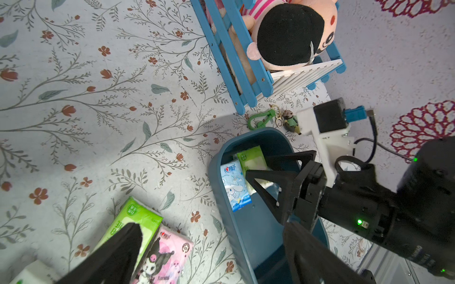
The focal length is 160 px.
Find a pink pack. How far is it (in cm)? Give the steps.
Position in the image: (171, 249)
Endpoints: (147, 253), (181, 270)
Size in pixels = √((181 - 147)² + (270 - 253)²) = 38 px
True size ≈ 5.0 cm
Distance = focal length × true size / size in pixels = 160 × 5.0 / 38 = 21.1 cm
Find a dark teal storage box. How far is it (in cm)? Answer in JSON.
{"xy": [253, 229], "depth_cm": 29.5}
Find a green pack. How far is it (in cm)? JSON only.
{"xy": [135, 213], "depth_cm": 20.3}
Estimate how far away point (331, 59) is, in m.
0.427
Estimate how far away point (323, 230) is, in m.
0.277
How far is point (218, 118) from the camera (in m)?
0.329
